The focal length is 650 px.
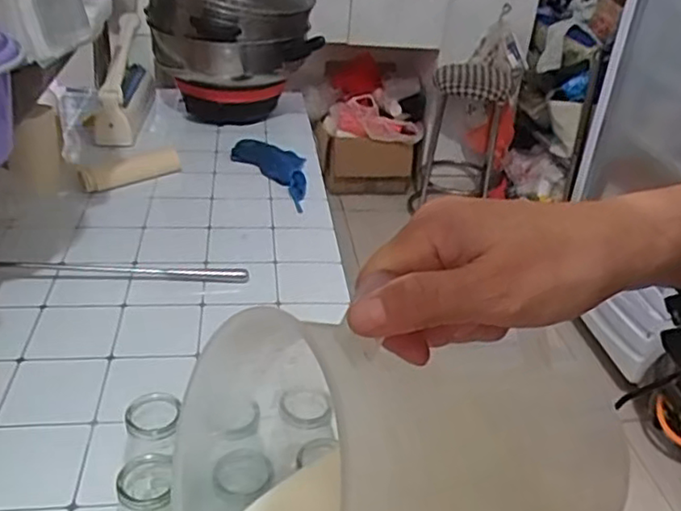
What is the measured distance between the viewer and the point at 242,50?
4.109 feet

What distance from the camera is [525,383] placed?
0.391 m

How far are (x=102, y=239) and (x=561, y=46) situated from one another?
2120 mm

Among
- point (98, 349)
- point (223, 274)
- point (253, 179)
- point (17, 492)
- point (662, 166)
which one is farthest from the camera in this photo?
point (662, 166)

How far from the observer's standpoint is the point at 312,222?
1.059m

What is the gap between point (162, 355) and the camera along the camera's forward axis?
767 millimetres

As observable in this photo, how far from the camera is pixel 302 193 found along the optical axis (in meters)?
1.136

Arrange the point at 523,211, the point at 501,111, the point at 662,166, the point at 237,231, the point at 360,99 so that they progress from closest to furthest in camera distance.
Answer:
1. the point at 523,211
2. the point at 237,231
3. the point at 662,166
4. the point at 501,111
5. the point at 360,99

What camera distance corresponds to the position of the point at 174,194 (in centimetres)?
110.6

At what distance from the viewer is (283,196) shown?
3.649 feet

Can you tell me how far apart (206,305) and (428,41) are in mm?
2120

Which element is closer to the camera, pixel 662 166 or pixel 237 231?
pixel 237 231

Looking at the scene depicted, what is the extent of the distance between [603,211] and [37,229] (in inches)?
38.06

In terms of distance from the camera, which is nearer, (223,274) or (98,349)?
(98,349)

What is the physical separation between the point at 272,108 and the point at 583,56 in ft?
4.606

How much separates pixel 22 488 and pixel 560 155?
222.9cm

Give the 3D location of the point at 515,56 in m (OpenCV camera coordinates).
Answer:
(0.702, -0.801, 2.584)

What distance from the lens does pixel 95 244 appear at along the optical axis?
0.965m

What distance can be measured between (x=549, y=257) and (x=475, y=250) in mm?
30

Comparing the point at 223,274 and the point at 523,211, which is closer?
the point at 523,211

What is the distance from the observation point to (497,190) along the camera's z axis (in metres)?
2.670

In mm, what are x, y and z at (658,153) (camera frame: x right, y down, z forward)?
(996, -320, 2036)

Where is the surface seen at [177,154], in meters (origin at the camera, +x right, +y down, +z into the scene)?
(-0.318, -0.196, 1.244)
